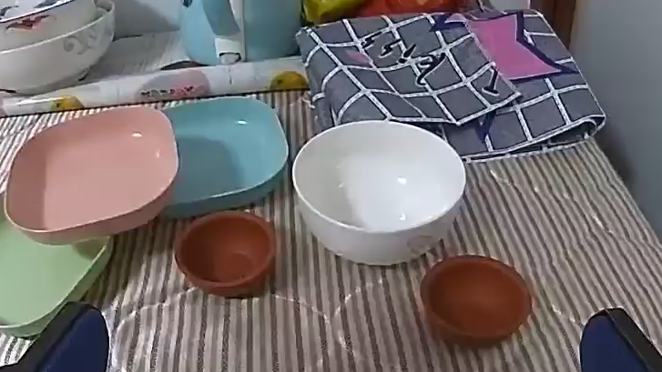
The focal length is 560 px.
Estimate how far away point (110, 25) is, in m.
0.61
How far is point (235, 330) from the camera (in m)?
0.35
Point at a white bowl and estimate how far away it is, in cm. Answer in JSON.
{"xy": [380, 187], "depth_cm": 43.4}
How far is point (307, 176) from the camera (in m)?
0.40
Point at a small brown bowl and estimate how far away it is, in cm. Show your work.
Location: (229, 249)
Endpoints: (175, 254), (274, 254)
Size in the image = 274 - 175 = 99 px
Real size ≈ 7.0 cm
Depth = focal length × real size / size in the image = 560 × 7.0 / 99 = 39.6 cm
